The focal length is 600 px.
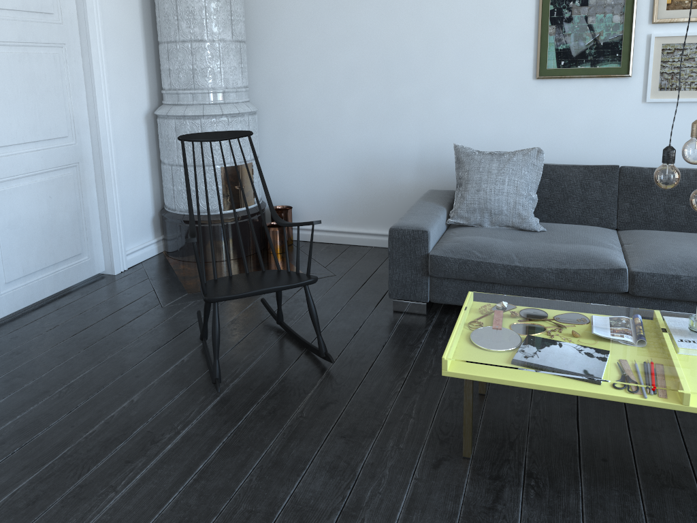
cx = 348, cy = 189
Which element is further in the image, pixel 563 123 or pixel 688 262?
pixel 563 123

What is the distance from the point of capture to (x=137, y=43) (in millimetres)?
4111

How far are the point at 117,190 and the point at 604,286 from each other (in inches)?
118

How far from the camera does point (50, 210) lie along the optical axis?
11.6ft

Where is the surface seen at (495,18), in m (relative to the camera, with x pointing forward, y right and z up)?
(3.89, 0.95, 1.11)

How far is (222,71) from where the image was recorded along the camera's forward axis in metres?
4.06

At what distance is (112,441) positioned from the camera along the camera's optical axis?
7.19ft

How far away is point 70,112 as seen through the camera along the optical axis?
3.65 meters

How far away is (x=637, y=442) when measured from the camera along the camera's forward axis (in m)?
2.11

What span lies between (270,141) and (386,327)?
2.02m

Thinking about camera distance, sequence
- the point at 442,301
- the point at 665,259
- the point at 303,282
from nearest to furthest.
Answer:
1. the point at 303,282
2. the point at 665,259
3. the point at 442,301

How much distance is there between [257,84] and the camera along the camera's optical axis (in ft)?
14.9

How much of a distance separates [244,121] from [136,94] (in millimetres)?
760

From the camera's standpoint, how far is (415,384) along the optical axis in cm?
253

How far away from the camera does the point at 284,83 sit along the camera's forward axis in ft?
14.6

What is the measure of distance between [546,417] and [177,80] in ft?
10.0

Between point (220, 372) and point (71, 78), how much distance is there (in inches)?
85.3

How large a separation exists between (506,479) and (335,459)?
57 centimetres

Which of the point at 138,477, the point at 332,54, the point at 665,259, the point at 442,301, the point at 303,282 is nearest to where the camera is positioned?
the point at 138,477

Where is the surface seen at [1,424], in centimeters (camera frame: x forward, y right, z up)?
(231, -134, -90)

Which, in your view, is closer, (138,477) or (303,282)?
(138,477)

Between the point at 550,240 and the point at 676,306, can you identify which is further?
the point at 550,240

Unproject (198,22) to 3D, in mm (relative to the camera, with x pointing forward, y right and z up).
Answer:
(3938, -986, 1103)
